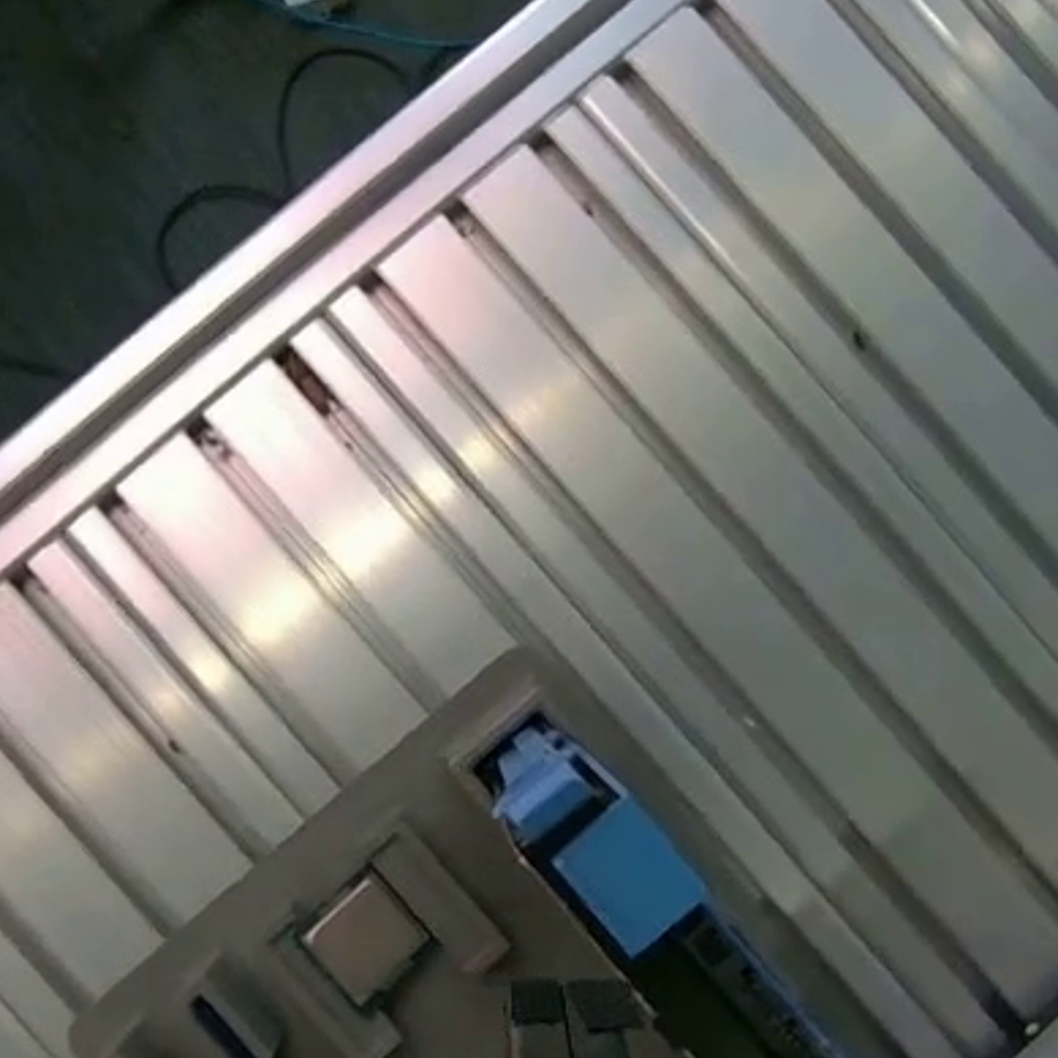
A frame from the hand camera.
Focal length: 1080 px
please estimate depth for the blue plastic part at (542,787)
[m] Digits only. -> 0.220
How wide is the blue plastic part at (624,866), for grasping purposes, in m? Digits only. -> 0.021
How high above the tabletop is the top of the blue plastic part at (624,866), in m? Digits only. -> 0.162
